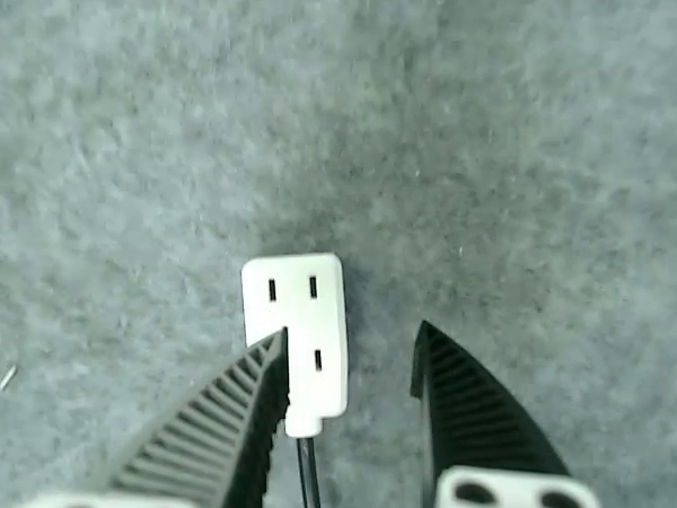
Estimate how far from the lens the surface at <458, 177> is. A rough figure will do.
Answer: 168 mm
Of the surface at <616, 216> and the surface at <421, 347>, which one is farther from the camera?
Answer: the surface at <616, 216>
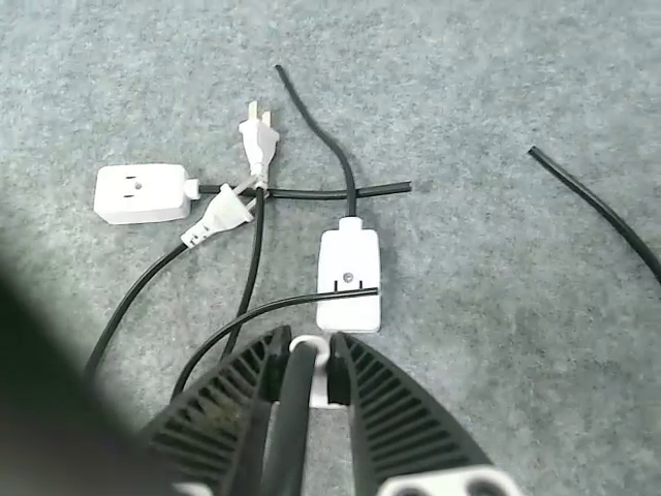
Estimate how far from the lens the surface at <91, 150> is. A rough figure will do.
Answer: 307 mm
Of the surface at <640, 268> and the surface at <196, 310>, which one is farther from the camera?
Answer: the surface at <196, 310>
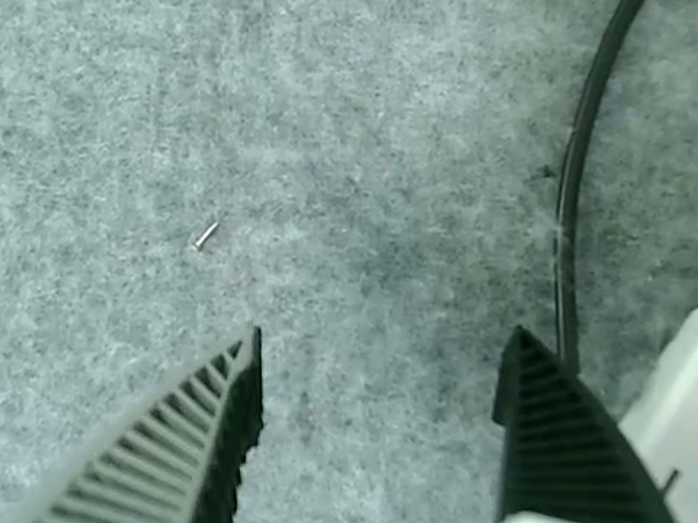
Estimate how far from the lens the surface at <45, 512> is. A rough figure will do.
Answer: 78 mm
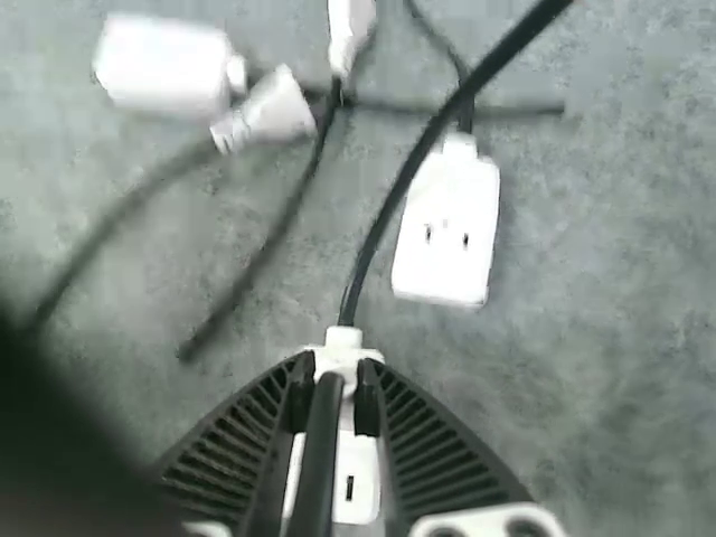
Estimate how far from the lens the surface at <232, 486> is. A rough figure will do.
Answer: 81 mm
